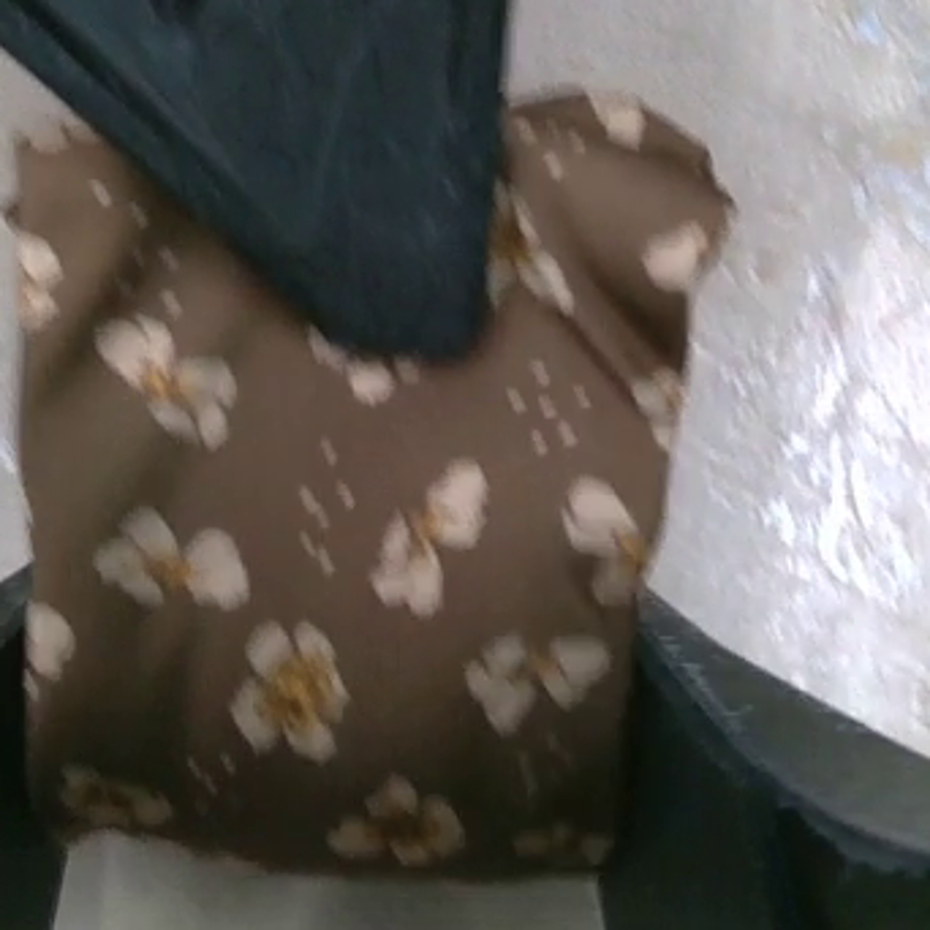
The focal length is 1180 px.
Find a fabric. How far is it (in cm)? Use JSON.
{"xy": [346, 531], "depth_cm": 9.9}
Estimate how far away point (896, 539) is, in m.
0.16
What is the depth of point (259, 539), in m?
0.10
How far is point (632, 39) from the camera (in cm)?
16.7
